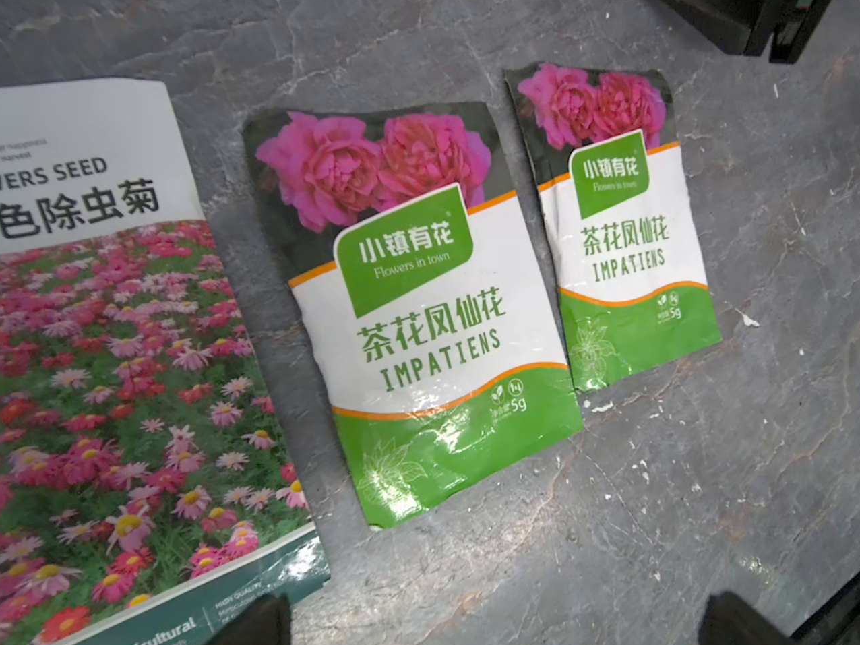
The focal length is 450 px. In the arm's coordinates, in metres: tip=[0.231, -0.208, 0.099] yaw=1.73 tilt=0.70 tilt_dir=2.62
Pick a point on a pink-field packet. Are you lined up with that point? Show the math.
Pink-field packet: pixel (82, 508)
Spot straight below the gripper: (386, 503)
Gap right in the picture ≈ -0.091 m
Gap up in the picture ≈ 0.009 m
Picture right, in the arm's axes = (cos(yaw), sin(yaw)) = (cos(1.73), sin(1.73)) = (-0.159, 0.987)
Picture up, in the arm's axes = (-sin(yaw), cos(yaw)) = (-0.987, -0.159)
Move = gap right × picture right + gap up × picture up = -0.091 × (-0.159, 0.987) + 0.009 × (-0.987, -0.159) = (0.006, -0.091) m
Goal = tip + move = (0.231, -0.208) + (0.006, -0.091) = (0.237, -0.299) m
Length of the move = √(0.006² + (-0.091)²) = 0.091 m
Lined up (within 0.02 m)? 0.091 ≥ 0.02, so no
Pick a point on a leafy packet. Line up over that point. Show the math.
Leafy packet: pixel (599, 135)
Spot straight below the gripper: (386, 503)
Gap right in the picture ≈ 0.105 m
Gap up in the picture ≈ 0.158 m
Picture right, in the arm's axes = (cos(yaw), sin(yaw)) = (cos(1.73), sin(1.73)) = (-0.159, 0.987)
Picture up, in the arm's axes = (-sin(yaw), cos(yaw)) = (-0.987, -0.159)
Move = gap right × picture right + gap up × picture up = 0.105 × (-0.159, 0.987) + 0.158 × (-0.987, -0.159) = (-0.173, 0.079) m
Goal = tip + move = (0.231, -0.208) + (-0.173, 0.079) = (0.058, -0.129) m
Length of the move = √((-0.173)² + 0.079²) = 0.190 m
Lined up already (within 0.02 m)? 0.190 ≥ 0.02, so no
